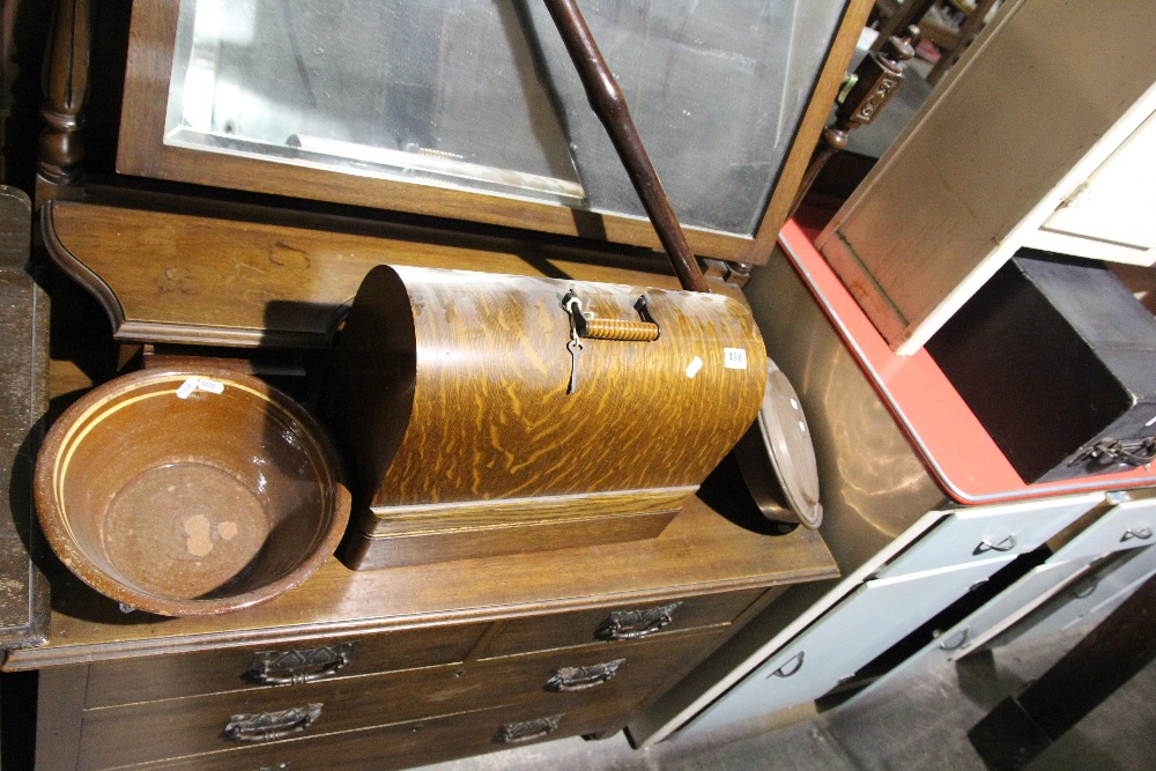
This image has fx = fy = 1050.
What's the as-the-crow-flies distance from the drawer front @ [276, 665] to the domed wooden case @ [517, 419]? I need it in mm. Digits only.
469

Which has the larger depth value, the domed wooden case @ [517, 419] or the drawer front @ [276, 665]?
drawer front

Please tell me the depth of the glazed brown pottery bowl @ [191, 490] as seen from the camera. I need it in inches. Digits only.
46.8

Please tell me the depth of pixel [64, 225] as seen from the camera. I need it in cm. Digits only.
116.5

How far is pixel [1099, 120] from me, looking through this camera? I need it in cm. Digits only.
134.5

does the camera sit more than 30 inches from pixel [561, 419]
Yep.

